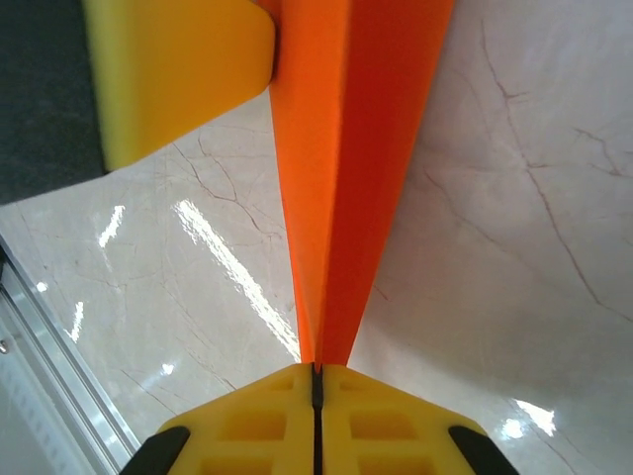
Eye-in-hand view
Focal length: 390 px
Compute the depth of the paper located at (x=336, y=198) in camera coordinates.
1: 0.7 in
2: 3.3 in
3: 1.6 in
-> 2: 3.3 in
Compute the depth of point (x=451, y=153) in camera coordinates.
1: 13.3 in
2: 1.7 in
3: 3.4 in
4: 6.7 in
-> 3: 3.4 in
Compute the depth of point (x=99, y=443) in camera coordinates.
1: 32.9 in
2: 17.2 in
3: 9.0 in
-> 3: 9.0 in
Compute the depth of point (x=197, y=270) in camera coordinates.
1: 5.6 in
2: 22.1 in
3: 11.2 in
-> 1: 5.6 in
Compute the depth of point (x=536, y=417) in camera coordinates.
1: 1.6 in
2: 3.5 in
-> 2: 3.5 in
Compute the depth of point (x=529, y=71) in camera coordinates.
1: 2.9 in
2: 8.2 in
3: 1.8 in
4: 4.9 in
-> 1: 2.9 in
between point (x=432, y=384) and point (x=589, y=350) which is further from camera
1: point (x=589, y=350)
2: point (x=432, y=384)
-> 2: point (x=432, y=384)
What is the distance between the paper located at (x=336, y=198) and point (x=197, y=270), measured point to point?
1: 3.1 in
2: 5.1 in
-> 1: 3.1 in
